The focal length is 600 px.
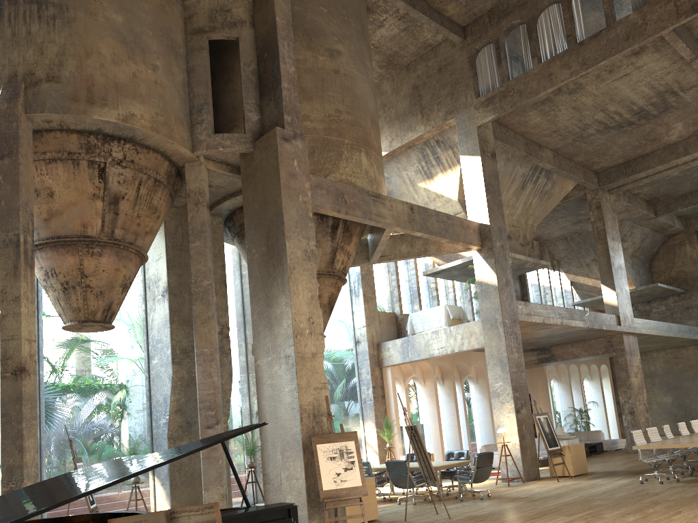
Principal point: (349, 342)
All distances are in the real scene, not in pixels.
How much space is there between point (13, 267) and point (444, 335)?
1078cm

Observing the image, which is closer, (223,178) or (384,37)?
(223,178)

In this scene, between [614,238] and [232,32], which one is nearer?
[232,32]

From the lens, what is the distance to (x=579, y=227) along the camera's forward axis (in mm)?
24282

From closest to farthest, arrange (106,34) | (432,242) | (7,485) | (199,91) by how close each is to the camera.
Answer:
(7,485), (106,34), (199,91), (432,242)

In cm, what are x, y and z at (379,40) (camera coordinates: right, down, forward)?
(80, -792, 1571)

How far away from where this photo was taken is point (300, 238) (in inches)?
376

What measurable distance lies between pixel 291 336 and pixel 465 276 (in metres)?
11.6

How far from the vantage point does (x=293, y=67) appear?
33.2 ft

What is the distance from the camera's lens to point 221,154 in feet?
33.8

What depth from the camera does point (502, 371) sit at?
46.9ft

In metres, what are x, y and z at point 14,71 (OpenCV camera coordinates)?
(-4.73, -3.84, 8.48)

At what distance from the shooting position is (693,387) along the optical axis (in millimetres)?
26167

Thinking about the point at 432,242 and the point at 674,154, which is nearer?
the point at 432,242

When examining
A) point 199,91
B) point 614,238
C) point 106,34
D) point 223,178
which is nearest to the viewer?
point 106,34

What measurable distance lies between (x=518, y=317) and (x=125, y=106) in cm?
1003

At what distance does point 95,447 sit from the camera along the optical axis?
4274 centimetres

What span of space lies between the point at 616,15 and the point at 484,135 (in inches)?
312

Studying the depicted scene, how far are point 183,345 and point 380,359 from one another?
7.39 m

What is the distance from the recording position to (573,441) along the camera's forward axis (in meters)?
44.6

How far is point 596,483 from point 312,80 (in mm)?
10076

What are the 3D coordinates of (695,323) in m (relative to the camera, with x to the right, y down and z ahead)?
(15.15, -0.81, 26.19)

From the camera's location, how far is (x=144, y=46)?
30.6 ft
